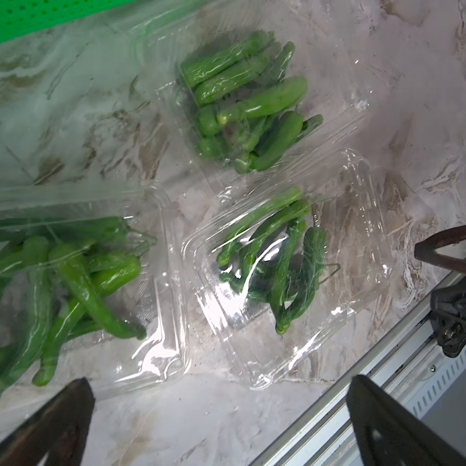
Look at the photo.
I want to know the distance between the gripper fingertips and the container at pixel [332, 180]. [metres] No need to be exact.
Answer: 0.26
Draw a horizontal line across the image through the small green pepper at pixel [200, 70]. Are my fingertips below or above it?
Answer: below
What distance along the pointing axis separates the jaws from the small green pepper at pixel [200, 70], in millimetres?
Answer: 190
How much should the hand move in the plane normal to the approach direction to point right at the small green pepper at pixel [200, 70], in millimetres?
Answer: left: 17 / up: 108
